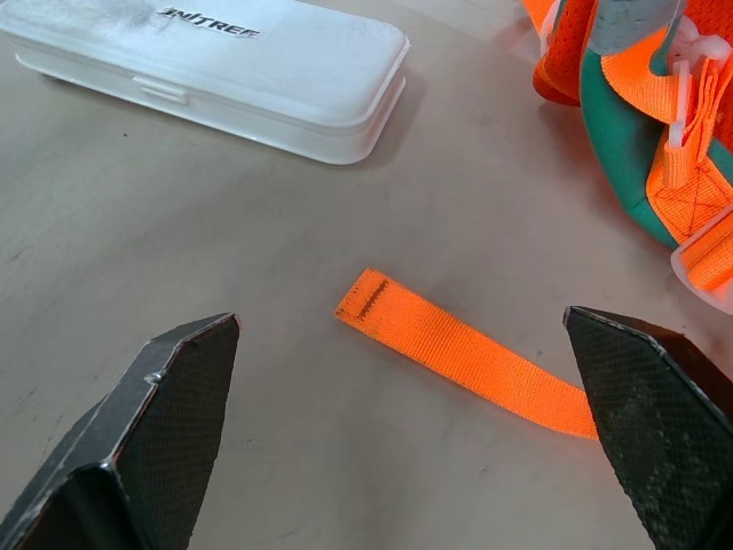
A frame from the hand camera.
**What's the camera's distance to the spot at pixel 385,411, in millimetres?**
Roughly 136 mm.

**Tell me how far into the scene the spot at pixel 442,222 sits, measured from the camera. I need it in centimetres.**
Maybe 17.8 cm.

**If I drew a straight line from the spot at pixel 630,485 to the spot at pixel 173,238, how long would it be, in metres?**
About 0.148 m, straight-line.

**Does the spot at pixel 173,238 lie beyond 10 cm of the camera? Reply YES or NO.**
YES

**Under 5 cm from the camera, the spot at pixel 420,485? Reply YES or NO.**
NO

